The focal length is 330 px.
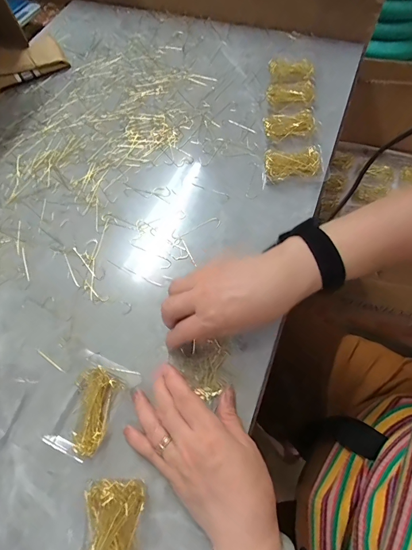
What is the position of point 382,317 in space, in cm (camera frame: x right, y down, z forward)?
(42.4, 10.1, 76.8)

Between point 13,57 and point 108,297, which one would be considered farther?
point 13,57

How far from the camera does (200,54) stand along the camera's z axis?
0.59 metres

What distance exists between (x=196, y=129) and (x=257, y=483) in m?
0.46

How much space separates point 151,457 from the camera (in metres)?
0.29

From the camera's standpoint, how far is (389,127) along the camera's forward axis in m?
0.72

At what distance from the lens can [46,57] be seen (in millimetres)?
579

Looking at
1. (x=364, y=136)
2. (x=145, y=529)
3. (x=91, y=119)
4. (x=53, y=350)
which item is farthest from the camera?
(x=364, y=136)

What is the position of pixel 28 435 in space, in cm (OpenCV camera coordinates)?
(-17.2, 15.5, 32.6)

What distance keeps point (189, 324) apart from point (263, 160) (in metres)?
0.26

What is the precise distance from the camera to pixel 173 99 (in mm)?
533

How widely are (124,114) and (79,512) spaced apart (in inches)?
20.52

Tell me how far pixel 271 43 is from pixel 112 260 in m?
0.50

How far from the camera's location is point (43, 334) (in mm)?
369

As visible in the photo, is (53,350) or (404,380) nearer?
(53,350)

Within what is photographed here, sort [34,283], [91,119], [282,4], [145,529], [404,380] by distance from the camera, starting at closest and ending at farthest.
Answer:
[145,529] < [34,283] < [404,380] < [91,119] < [282,4]

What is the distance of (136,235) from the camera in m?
0.42

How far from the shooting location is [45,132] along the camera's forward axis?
520 millimetres

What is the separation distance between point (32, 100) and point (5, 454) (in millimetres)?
538

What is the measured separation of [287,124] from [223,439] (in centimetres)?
41.2

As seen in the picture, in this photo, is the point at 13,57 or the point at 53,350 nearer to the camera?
the point at 53,350

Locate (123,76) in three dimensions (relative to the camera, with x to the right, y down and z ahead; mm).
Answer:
(-145, -349, 569)

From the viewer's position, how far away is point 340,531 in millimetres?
334
